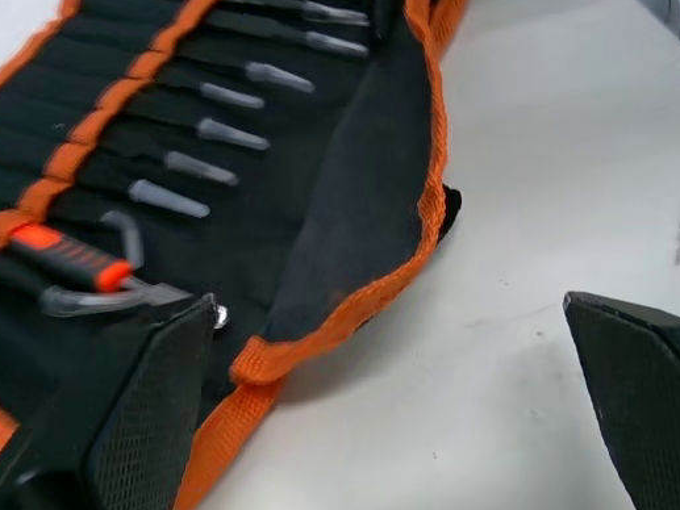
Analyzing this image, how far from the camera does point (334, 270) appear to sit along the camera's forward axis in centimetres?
12.6

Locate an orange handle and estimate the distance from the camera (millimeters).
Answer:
[65,254], 141 millimeters

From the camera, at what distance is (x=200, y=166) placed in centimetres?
16.2

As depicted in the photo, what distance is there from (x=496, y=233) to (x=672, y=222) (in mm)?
44

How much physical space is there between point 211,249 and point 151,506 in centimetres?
7.9

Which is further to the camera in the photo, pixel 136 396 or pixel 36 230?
pixel 36 230

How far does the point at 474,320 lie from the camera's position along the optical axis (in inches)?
4.78

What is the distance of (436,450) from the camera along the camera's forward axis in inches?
4.19

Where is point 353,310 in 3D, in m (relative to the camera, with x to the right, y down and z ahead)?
(0.003, 0.011, 0.106)

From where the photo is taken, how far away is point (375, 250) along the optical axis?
126mm

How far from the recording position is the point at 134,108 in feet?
0.591

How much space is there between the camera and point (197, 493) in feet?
0.341

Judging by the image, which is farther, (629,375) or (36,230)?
(36,230)

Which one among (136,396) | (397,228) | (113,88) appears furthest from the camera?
(113,88)

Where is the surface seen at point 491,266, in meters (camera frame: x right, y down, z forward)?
(0.038, 0.003, 0.128)

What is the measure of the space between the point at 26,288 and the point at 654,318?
0.473 ft

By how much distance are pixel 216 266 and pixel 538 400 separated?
8.5cm

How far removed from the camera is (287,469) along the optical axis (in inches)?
4.27
